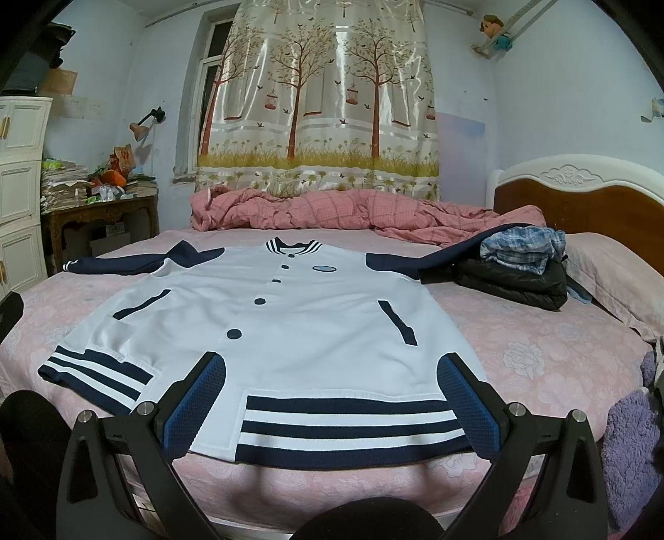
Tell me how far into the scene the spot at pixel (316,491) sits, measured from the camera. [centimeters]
13.5 centimeters
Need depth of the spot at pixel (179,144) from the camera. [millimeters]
1432 millimeters
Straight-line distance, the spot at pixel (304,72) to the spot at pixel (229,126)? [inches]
24.0 inches
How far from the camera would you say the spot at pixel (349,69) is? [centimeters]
115.2 centimeters
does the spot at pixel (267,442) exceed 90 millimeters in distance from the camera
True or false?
true
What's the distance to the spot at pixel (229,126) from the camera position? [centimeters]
126.6 centimeters
